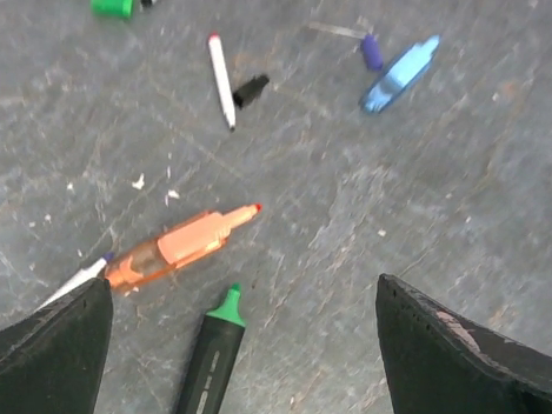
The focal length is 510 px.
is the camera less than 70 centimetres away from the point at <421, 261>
yes
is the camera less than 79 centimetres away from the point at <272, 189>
yes
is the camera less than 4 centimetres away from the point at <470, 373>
no
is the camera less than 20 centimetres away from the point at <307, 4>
no
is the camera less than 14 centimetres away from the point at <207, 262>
no
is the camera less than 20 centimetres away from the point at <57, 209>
no
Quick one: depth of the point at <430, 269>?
approximately 39.1 centimetres
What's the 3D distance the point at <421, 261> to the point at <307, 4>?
approximately 24.6 centimetres
